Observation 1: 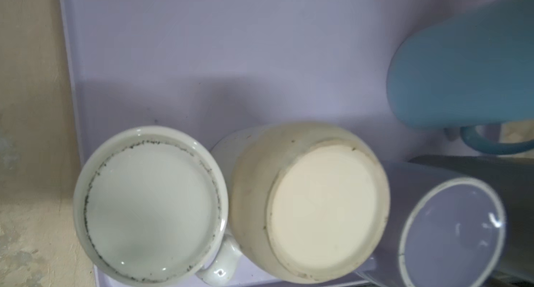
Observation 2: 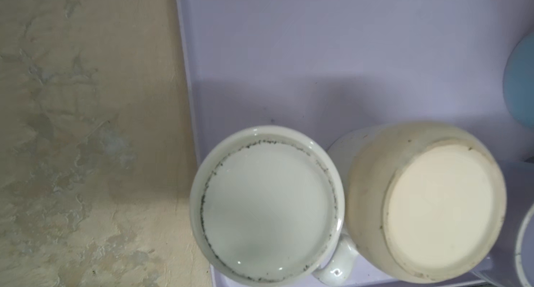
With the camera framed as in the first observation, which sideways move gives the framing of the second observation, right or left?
left
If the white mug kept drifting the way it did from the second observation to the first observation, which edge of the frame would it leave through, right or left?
left
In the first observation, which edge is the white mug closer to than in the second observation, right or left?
left
